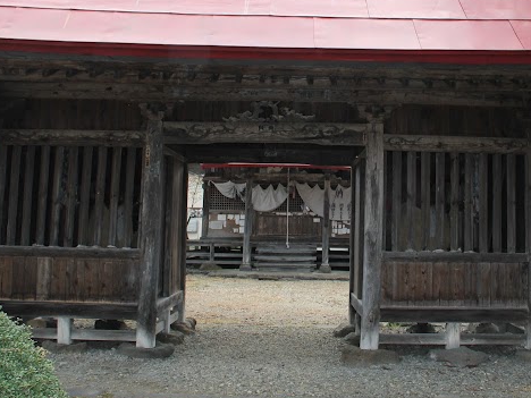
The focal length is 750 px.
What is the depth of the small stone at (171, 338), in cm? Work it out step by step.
Endpoints: (156, 336), (184, 340)
Real span ≈ 36.3 cm
Span in the image = √((184 - 156)² + (340 - 336)²) = 28 px
Depth = focal length × real span / span in the image = 750 × 36.3 / 28 = 972.3 cm
